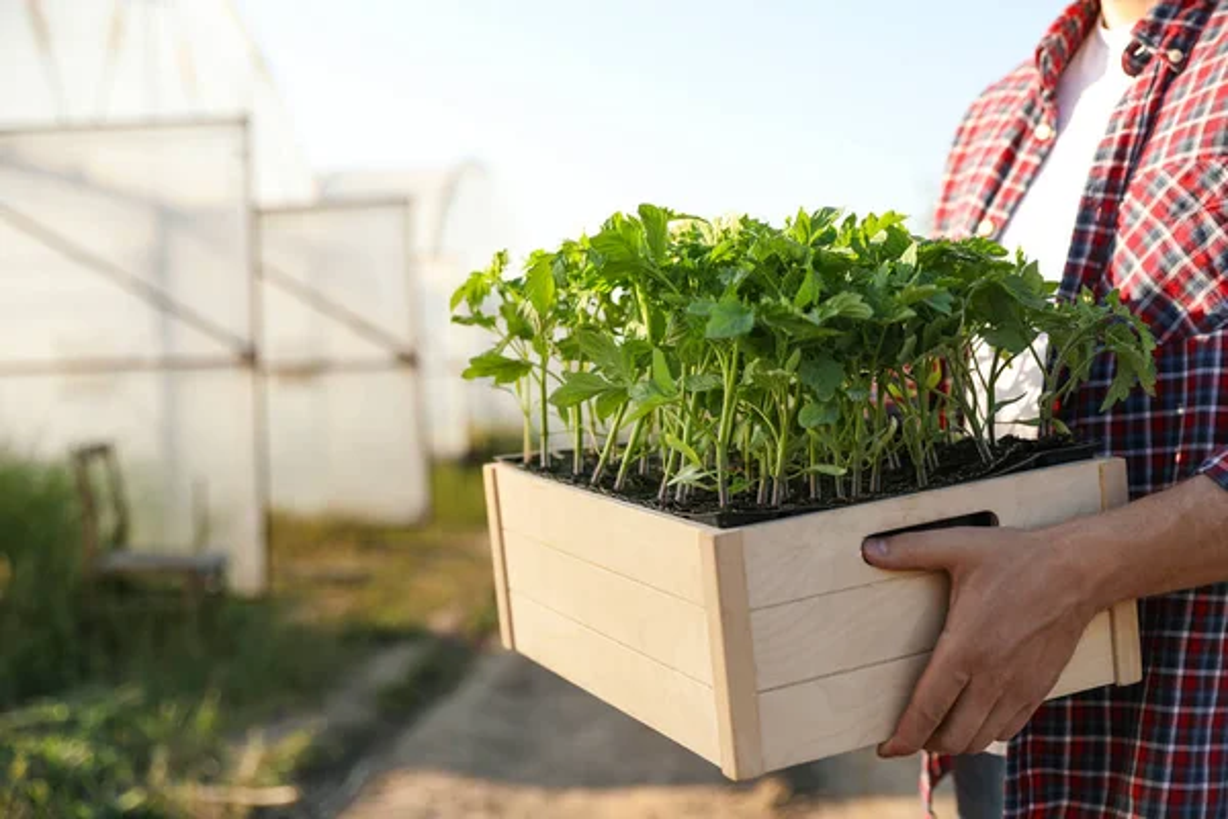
(1) Depth check: which is nearer the camera, the white undershirt or the wooden slat at (883, 701)?
Solution: The wooden slat.
(2) Let me know the length of the black plastic tray.
Solution: About 41 centimeters.
(3) Work out how long the wooden crate is.
Solution: About 40 centimeters.
